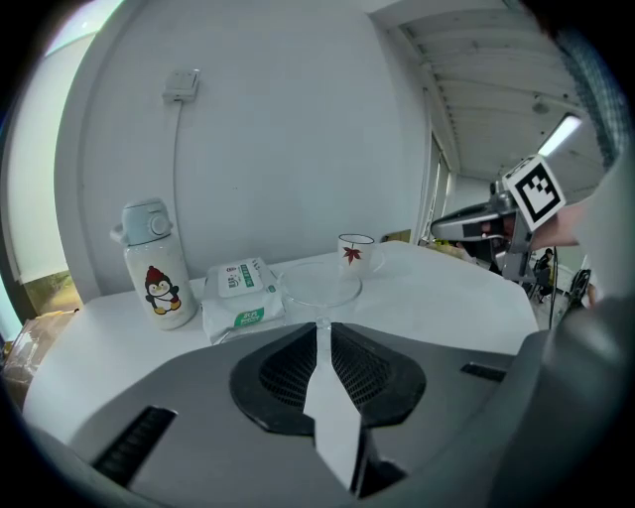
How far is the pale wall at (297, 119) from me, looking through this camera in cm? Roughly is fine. 41 centimetres
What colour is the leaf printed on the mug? Dark red
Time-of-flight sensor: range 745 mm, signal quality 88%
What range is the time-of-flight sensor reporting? The time-of-flight sensor reports a range of 745 mm.
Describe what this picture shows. A gripper faces a white table holding a penguin bottle, a packet of wipes, a clear bowl and a mug, with another gripper device held up on the right.
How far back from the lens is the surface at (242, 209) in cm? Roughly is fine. 41 centimetres
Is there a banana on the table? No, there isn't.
